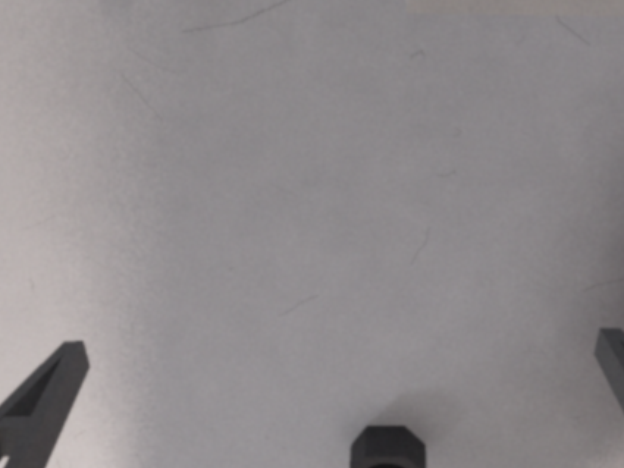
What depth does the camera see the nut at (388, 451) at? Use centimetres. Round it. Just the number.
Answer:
19
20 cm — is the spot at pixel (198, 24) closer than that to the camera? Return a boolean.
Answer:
true
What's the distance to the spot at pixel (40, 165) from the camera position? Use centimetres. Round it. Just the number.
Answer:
14
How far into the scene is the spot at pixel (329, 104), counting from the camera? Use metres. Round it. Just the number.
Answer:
0.13
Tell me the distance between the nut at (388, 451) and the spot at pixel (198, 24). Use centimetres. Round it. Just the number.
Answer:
12
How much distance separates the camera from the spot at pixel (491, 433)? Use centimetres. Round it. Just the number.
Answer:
19
